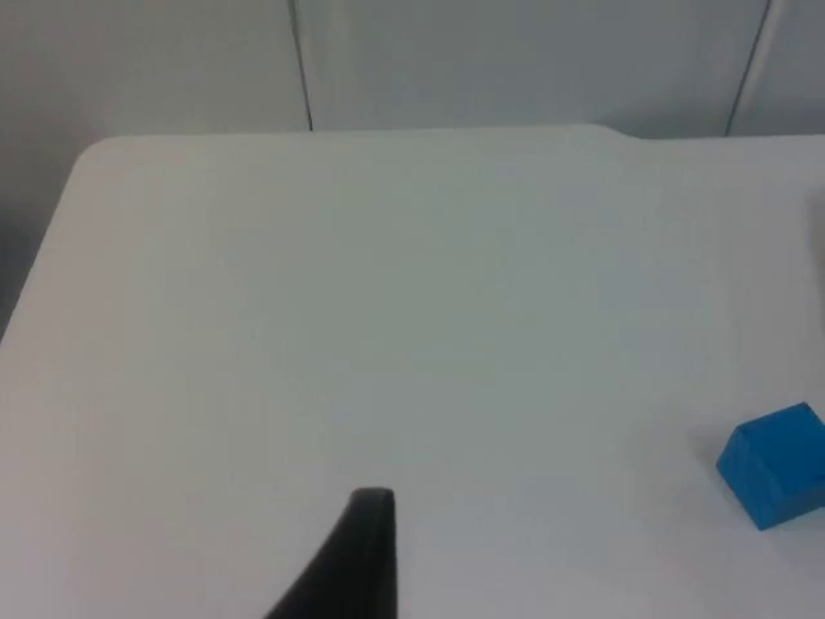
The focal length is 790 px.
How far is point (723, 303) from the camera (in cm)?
60.2
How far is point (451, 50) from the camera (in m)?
0.684
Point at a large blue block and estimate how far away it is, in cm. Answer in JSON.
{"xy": [776, 466], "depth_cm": 45.7}
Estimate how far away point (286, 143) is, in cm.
73.6
